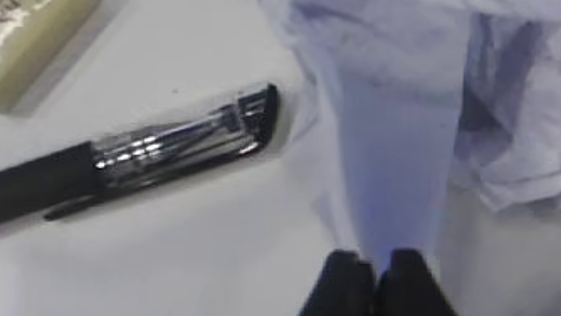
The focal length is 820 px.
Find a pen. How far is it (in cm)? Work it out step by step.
Pixel: (79, 177)
Endpoints: (49, 156), (68, 215)
Apparent span = √((68 − 49)² + (215 − 156)²) = 62 px
Actual span ≈ 1.2 cm
Distance from the camera = focal length × actual span / apparent span = 820 × 1.2 / 62 = 15.9 cm
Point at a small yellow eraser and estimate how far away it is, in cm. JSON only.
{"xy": [20, 4], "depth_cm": 16.8}
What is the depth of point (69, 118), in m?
0.173
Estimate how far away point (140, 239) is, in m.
0.166
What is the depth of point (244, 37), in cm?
17.9
